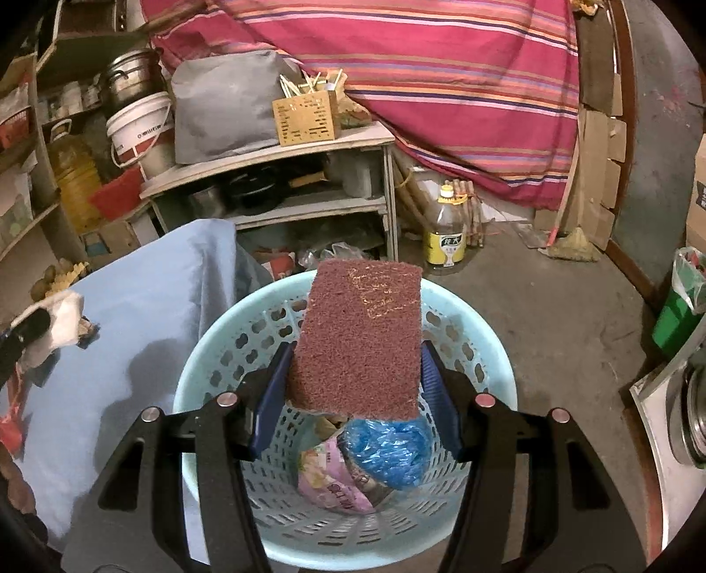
- Tell me the distance from the viewpoint to the spot at (508,74). Roughly is fine.
- Maybe 70 centimetres.
- Who's farther from the camera here, the spot at (513,195) or the spot at (217,283)?
- The spot at (513,195) is the more distant one.
- Let me know the depth of the spot at (519,120). Roughly is fine.
- Estimated at 83 centimetres.
